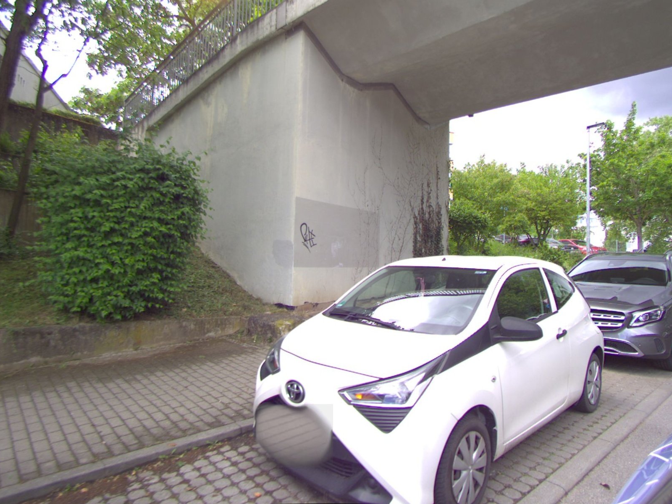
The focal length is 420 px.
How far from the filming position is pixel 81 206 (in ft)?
17.2

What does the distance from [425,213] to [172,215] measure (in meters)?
6.63

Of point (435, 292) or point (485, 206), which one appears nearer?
point (435, 292)

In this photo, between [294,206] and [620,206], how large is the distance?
25.4 meters

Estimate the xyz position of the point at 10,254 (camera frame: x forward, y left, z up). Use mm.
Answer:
(6991, 5539, -41)

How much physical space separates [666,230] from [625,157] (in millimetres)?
42606

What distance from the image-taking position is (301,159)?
7284 millimetres

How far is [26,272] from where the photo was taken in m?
6.38

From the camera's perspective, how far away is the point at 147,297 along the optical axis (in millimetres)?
5986

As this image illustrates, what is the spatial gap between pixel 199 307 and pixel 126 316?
118 centimetres

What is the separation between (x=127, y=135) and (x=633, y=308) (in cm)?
723

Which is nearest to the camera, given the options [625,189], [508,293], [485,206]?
[508,293]

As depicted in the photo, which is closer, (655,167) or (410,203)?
(410,203)

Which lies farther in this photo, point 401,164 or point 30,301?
point 401,164

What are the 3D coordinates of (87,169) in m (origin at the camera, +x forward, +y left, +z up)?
(5.35, 3.24, 1.04)

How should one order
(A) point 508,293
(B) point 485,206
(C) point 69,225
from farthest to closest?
1. (B) point 485,206
2. (C) point 69,225
3. (A) point 508,293

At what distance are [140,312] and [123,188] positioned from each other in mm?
1724

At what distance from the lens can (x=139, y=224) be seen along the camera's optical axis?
5.42 meters

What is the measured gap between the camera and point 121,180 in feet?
17.3

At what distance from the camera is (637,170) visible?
2308 centimetres

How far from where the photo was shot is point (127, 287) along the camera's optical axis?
550 cm

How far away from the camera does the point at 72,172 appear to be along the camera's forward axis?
5.34 metres

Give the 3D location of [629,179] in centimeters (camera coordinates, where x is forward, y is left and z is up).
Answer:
(2403, -1674, 400)
